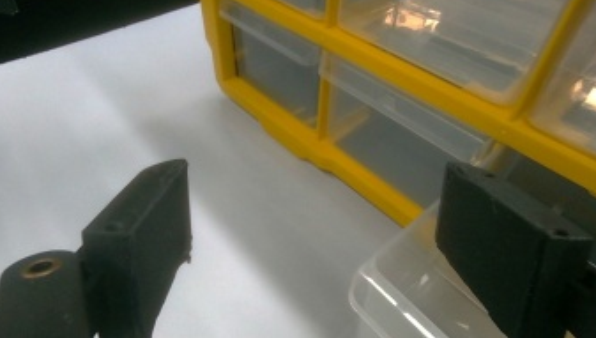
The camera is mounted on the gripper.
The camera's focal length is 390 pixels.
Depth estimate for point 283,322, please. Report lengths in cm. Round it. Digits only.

23

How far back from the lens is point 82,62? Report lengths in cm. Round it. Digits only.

42

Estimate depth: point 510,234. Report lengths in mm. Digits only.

77

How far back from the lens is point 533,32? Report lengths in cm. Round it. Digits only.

16

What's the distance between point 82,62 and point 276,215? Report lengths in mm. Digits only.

308

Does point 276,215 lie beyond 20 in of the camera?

no

